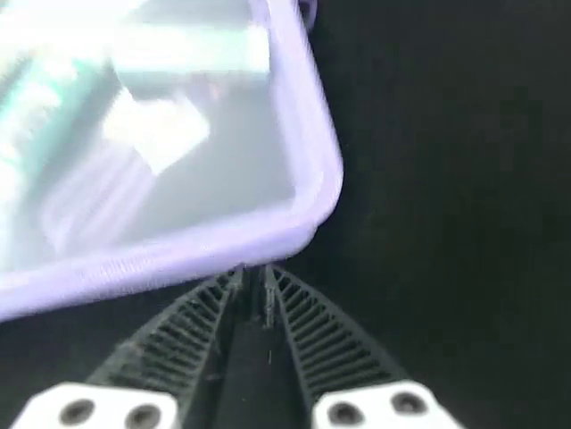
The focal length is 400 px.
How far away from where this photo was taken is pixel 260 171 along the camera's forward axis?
175 millimetres

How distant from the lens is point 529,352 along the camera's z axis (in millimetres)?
175

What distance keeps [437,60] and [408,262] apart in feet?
0.319

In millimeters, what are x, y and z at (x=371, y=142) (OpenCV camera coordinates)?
(41, -30, 181)

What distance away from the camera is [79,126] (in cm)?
16.9

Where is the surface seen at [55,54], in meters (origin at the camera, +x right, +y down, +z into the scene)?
(-0.093, -0.064, 0.169)

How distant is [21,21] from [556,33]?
0.253 m

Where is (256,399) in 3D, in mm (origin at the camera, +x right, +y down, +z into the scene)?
(-9, 73, 157)

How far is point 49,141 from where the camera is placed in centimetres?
16.4

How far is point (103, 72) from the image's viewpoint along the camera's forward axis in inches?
6.78

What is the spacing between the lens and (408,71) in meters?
0.190

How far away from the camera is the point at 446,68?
7.60 inches

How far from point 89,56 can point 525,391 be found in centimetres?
23.3

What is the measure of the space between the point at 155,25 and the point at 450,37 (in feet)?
0.450

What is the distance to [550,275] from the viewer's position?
0.596 ft

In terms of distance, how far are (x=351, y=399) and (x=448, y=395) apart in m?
0.113

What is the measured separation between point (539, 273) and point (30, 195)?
21.8cm

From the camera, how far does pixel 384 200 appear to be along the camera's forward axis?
0.177 m
